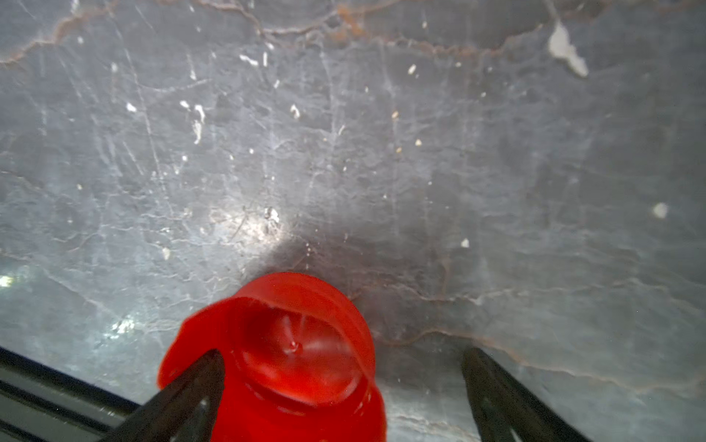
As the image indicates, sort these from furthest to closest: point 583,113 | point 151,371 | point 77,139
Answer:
1. point 151,371
2. point 77,139
3. point 583,113

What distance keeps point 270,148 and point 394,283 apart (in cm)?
6.4

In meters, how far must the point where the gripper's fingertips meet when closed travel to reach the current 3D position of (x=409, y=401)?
0.034

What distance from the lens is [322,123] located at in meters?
0.084

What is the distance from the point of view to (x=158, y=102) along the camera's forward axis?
89mm

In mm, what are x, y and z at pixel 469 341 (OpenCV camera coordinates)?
(47, 43, 94)

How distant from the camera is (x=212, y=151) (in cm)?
9.1

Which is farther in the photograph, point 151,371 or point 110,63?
point 151,371

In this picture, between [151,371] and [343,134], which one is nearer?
[343,134]

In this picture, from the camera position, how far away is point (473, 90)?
76 millimetres

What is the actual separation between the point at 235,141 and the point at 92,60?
2.29 inches

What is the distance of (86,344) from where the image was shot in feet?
0.393

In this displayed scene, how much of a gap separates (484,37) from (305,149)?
0.206 feet

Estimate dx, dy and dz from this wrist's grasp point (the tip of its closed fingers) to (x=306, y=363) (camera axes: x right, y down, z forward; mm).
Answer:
(-17, 3, 4)

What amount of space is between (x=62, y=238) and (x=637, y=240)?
22.0cm

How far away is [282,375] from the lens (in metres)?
0.100

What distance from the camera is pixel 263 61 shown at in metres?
0.082

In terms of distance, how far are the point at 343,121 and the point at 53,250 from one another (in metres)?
0.139

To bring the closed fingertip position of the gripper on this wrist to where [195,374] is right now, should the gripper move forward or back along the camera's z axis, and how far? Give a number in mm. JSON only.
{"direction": "back", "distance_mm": 17}

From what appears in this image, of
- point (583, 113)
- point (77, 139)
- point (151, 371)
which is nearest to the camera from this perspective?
point (583, 113)

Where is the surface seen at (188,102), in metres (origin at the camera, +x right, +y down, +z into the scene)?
(-0.056, -0.039, 0.088)

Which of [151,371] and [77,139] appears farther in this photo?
[151,371]

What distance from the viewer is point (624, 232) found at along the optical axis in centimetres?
8.0

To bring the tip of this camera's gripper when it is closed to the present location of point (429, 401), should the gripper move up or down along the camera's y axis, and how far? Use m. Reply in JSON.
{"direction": "down", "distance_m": 0.019}

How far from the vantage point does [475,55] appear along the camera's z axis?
0.074 m

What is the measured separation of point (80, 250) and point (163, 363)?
0.071 metres

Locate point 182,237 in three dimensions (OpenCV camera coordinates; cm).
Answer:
(-6.6, 0.7, 10.0)
